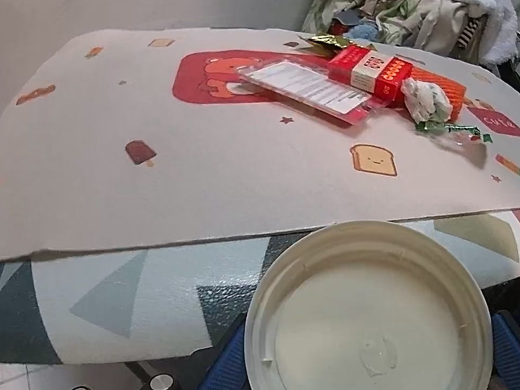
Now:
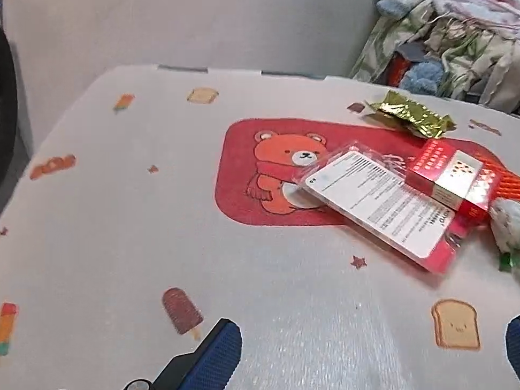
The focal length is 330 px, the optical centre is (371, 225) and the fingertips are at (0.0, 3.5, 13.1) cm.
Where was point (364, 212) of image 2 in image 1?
[292, 89]
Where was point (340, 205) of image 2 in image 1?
[270, 85]
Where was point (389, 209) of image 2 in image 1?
[314, 89]
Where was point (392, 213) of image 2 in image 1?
[316, 91]
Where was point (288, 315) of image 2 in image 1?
[226, 150]
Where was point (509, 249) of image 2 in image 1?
[423, 118]
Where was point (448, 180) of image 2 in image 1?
[362, 67]
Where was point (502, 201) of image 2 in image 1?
[412, 80]
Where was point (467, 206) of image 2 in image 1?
[380, 84]
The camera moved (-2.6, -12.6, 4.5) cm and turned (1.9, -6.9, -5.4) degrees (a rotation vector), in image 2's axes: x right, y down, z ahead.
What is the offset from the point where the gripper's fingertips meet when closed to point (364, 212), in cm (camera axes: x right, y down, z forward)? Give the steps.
Match in image 1: (292, 89)
Lens distortion: too large to triangulate
Depth ≈ 28.8 cm
Right of the camera = (x − centre x) × depth ÷ focal length = (364 − 371) × 28.8 ÷ 330 = -0.6 cm
Down from the camera = (y − centre y) × depth ÷ focal length = (212 − 225) × 28.8 ÷ 330 = -1.1 cm
Offset = (right, down, depth) − fingertips = (-0.6, -1.1, 28.8) − (0.0, 3.5, 13.1) = (-0.6, -4.6, 15.7) cm
Between the fingers? no
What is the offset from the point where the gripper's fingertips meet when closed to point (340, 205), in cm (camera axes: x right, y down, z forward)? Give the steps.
Match in image 1: (270, 85)
Lens distortion: too large to triangulate
Depth ≈ 28.5 cm
Right of the camera = (x − centre x) × depth ÷ focal length = (340 − 371) × 28.5 ÷ 330 = -2.7 cm
Down from the camera = (y − centre y) × depth ÷ focal length = (205 − 225) × 28.5 ÷ 330 = -1.7 cm
Offset = (right, down, depth) − fingertips = (-2.7, -1.7, 28.5) − (0.0, 3.5, 13.1) = (-2.7, -5.2, 15.4) cm
Between the fingers? no
